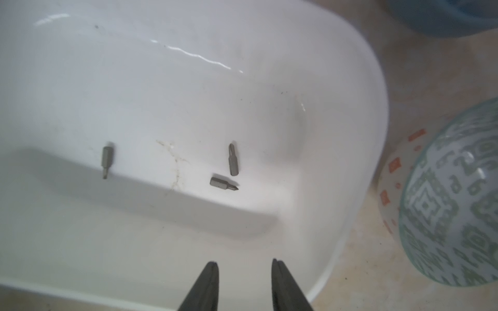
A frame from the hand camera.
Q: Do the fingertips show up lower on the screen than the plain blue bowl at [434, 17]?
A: Yes.
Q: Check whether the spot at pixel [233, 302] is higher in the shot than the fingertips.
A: No.
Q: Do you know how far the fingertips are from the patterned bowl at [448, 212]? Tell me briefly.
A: 0.187 meters.
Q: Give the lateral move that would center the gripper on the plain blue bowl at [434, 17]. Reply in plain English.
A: For the plain blue bowl at [434, 17]: 0.105 meters to the right.
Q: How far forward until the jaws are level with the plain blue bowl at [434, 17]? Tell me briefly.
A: Something like 0.066 meters.
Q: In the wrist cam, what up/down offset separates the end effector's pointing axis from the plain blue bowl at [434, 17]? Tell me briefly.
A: 0.113 meters up in the tool frame.
